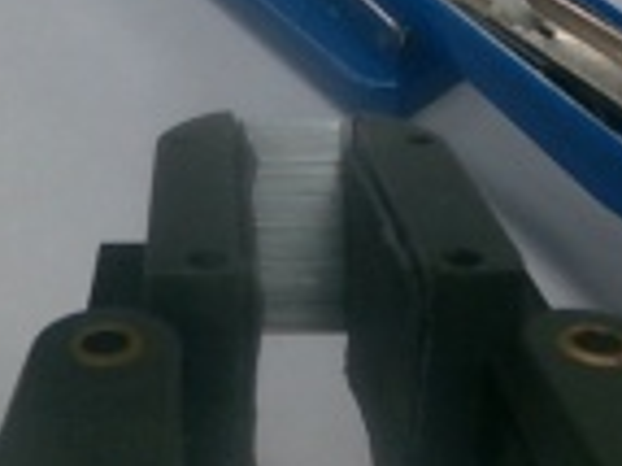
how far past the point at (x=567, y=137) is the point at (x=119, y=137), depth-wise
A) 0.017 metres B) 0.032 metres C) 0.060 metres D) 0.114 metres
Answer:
B)
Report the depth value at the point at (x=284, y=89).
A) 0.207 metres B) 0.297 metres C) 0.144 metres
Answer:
A)
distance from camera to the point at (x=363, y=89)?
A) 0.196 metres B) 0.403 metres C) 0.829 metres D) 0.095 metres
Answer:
A)
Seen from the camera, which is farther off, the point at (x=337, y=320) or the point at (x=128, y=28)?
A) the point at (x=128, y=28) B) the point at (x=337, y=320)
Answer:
A)
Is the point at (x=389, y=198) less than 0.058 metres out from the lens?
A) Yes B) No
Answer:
B)
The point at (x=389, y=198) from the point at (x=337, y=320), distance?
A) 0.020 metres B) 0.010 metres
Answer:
A)
